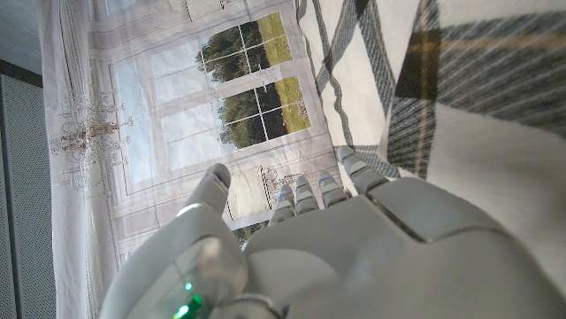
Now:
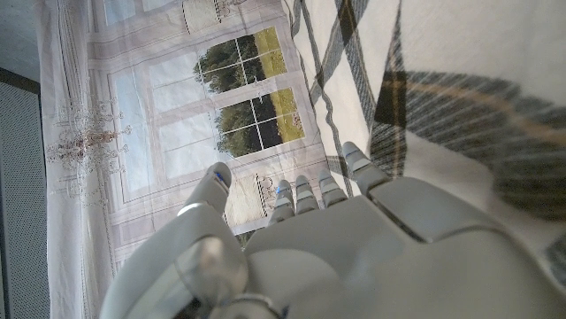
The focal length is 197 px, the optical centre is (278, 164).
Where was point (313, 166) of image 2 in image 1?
[320, 157]
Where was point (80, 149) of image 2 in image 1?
[83, 141]
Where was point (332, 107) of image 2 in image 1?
[341, 92]
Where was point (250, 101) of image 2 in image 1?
[254, 90]
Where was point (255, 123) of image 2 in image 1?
[259, 113]
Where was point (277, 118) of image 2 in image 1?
[282, 107]
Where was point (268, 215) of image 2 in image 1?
[272, 208]
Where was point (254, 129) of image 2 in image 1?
[258, 120]
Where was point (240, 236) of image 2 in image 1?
[244, 229]
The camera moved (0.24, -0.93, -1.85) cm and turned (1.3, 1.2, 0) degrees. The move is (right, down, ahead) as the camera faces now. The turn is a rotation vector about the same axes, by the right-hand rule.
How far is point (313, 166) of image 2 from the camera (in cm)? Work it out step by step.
Same point in image 1: (320, 157)
Lens distortion: small
Without the rotation = (320, 157) rotated by (-1.3, -1.2, 0) degrees = (316, 161)
Parallax in y = 161 - 166 = -5 px, too small to triangulate
Estimated depth ≈ 55.1 cm
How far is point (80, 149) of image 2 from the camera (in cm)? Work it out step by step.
Same point in image 1: (83, 141)
Lens distortion: small
Without the rotation = (83, 141) rotated by (-1.3, -1.2, 0) degrees = (75, 145)
Parallax in x = 75 - 80 = -5 px, too small to triangulate
Estimated depth ≈ 61.6 cm
